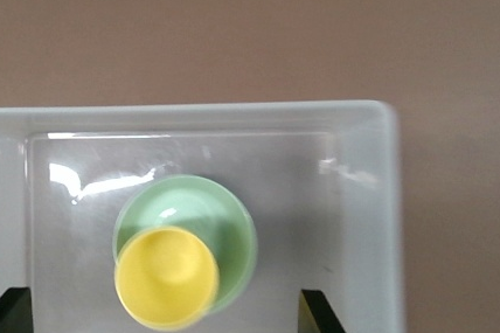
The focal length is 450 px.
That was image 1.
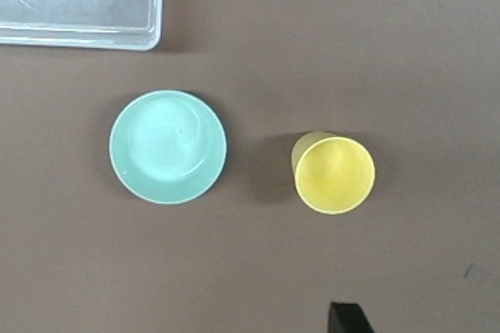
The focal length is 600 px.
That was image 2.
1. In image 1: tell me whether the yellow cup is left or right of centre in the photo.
left
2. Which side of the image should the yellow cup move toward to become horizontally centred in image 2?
left
